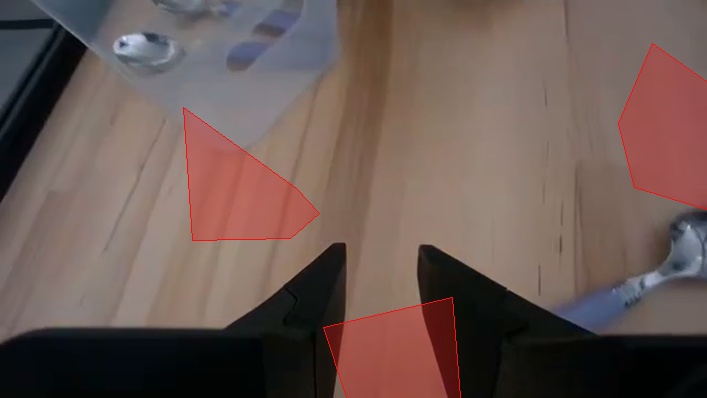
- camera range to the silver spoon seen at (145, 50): 10.9 inches
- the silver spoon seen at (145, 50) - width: 1.2 inches
